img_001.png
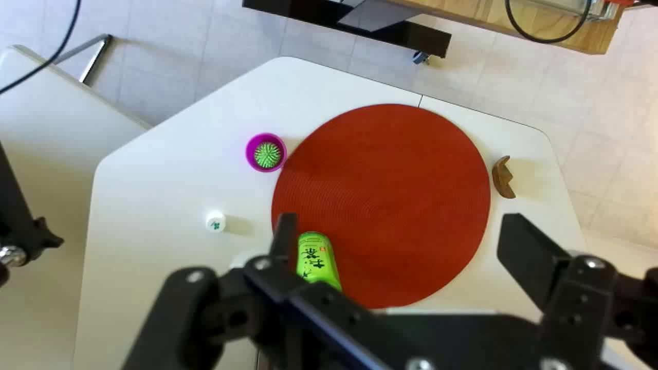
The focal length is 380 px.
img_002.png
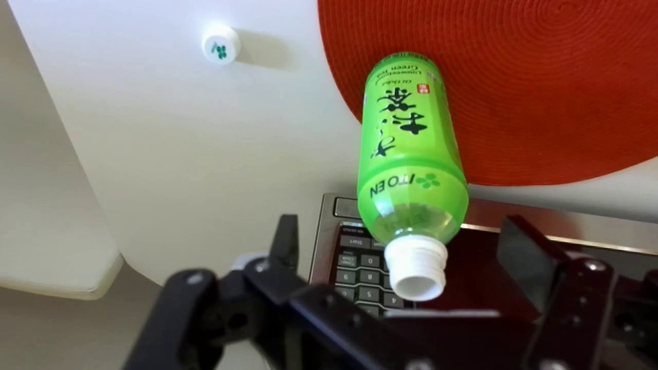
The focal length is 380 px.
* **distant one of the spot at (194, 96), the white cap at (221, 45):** the spot at (194, 96)
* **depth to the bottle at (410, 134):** 22.9 centimeters
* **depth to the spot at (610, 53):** 29.1 centimeters
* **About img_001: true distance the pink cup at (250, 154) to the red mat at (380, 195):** 21.6 centimeters
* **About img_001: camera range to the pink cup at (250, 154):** 55.0 centimeters
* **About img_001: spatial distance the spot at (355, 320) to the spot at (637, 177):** 180.3 centimeters
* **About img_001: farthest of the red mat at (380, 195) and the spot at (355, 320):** the red mat at (380, 195)
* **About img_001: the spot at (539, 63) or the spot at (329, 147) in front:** the spot at (329, 147)
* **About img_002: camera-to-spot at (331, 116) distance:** 37.2 centimeters
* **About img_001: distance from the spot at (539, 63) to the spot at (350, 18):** 68.1 centimeters
